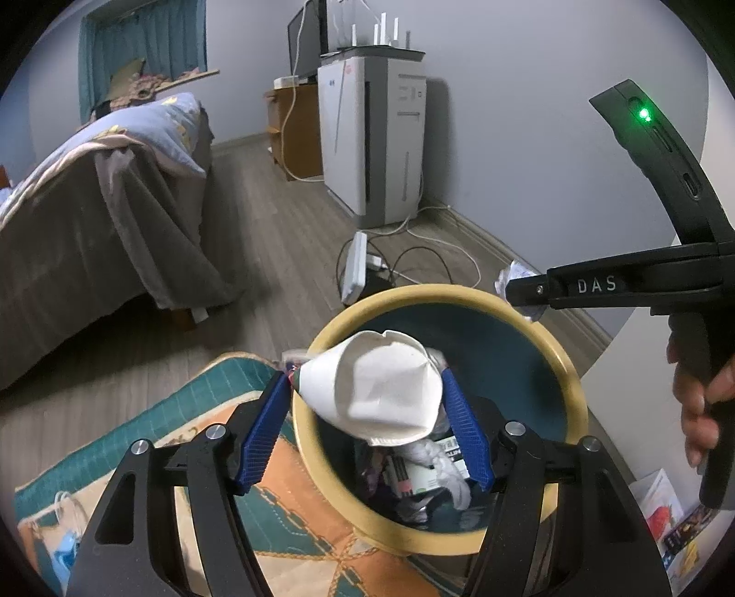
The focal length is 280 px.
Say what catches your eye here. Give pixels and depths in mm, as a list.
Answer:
- crushed paper cup (381, 391): 107 mm
- patterned rug (220, 376): 244 mm

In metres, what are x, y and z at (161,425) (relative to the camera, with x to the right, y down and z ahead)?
(-0.192, 0.114, 0.193)

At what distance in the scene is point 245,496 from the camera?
165 millimetres

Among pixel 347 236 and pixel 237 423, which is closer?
pixel 237 423

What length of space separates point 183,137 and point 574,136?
97.5 centimetres

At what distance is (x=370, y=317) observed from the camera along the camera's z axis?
11.01 inches

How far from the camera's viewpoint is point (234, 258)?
31.83 inches

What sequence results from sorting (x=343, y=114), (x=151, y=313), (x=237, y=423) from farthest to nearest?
(x=343, y=114) > (x=151, y=313) > (x=237, y=423)

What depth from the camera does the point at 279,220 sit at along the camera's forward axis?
985 mm

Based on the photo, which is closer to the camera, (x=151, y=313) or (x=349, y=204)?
(x=151, y=313)

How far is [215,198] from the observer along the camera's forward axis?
4.005 ft

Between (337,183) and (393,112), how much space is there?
0.365m

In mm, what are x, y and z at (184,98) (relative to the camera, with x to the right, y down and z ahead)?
(-959, -1074, 942)

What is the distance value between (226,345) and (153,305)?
33.4 cm

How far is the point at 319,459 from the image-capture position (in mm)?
170

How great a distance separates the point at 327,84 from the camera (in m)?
0.737

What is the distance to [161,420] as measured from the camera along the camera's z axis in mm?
196
